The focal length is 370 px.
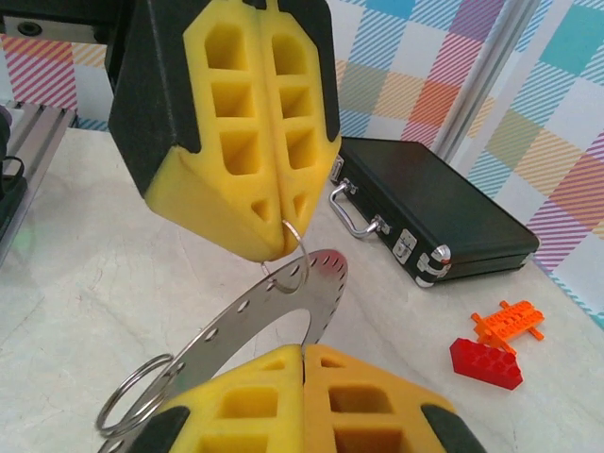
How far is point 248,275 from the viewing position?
16.19 inches

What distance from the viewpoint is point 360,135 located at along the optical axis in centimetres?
76.8

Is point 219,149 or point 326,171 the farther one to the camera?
point 326,171

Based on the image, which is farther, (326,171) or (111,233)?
(111,233)

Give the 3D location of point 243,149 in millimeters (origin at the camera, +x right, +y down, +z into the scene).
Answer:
(-14, -20, 93)

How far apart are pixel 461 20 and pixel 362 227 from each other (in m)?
0.445

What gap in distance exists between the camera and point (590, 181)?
0.561 m

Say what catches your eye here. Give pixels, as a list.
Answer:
- keyring (305,276)

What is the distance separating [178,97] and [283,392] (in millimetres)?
63

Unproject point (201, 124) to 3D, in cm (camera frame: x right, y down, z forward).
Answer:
(-2.1, -2.3, 8.2)

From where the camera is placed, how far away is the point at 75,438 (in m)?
0.249

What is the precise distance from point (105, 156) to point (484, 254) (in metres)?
0.528

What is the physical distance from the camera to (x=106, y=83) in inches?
23.07

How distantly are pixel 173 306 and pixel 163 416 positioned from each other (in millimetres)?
309

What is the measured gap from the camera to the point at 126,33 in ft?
0.344

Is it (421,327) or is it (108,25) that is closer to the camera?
(108,25)

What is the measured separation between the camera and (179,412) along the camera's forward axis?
2.47 inches

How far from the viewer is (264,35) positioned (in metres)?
0.090
